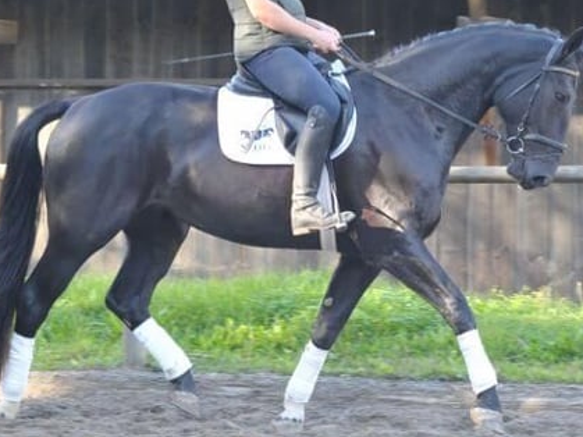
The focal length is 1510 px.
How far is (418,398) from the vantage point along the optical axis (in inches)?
314

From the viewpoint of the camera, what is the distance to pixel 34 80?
13.2 metres

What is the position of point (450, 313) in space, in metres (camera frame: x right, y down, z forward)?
(0.76, 0.45, 7.21)

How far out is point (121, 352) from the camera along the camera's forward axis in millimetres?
9015

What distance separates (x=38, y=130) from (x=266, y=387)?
1.85 m

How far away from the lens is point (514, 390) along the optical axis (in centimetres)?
807

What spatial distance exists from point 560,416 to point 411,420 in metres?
0.77

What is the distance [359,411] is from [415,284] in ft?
2.85

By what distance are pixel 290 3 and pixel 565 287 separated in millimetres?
5578

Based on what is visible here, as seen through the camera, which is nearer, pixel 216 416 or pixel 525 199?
pixel 216 416

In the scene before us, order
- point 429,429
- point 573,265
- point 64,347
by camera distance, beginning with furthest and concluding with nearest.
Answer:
1. point 573,265
2. point 64,347
3. point 429,429

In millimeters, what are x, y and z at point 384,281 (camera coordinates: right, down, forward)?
(704, 478, 11416)

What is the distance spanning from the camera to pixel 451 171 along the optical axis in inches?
325

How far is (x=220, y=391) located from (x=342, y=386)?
663 millimetres

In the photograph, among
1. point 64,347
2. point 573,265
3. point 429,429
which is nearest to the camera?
point 429,429

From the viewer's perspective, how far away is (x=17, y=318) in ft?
25.1

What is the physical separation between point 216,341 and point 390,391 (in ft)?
5.25

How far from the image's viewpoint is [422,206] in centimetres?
730

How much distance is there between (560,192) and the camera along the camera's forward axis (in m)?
12.1

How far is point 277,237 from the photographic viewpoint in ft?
24.9

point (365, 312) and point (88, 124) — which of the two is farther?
point (365, 312)

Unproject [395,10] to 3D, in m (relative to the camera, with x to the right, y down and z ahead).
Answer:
(0.86, -1.72, 12.46)
